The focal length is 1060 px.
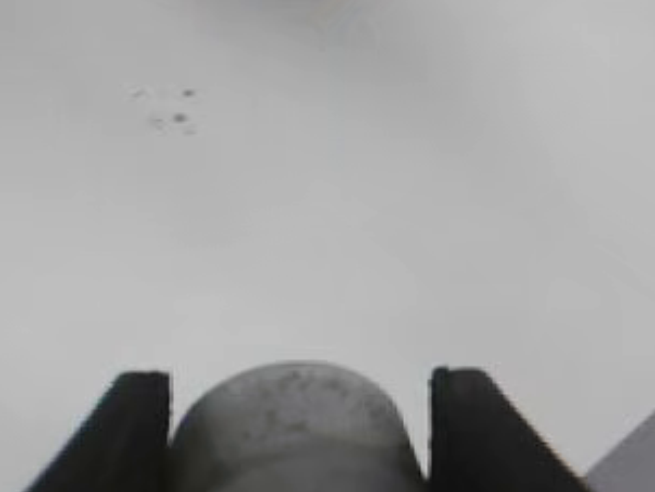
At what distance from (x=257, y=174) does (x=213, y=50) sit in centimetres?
4.9

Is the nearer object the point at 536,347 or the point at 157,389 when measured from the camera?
the point at 157,389

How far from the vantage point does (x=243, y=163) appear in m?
0.362

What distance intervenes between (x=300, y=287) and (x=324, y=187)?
1.69 inches

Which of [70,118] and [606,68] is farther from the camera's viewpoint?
[606,68]

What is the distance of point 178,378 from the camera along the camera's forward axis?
40.3 centimetres

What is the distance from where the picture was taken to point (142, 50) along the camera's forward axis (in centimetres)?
32.9

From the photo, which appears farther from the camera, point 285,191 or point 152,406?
point 285,191

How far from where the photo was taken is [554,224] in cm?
42.1

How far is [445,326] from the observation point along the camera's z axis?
432 millimetres

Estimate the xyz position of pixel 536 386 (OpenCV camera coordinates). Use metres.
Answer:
(0.092, 0.062, 0.470)

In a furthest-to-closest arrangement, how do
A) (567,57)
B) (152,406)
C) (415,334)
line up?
(415,334), (567,57), (152,406)

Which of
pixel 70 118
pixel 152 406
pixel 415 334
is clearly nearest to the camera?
pixel 152 406

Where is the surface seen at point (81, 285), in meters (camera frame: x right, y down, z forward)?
(-0.085, 0.014, 0.368)

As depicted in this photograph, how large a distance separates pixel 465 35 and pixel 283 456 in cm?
27.5

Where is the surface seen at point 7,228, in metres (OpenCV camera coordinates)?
(-0.105, -0.006, 0.348)

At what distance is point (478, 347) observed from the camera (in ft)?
1.458

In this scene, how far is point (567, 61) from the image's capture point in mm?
381

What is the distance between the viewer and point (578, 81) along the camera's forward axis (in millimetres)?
387

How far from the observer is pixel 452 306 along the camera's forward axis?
0.427 meters

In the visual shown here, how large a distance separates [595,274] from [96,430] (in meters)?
0.367

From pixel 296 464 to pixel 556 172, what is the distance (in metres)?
0.315
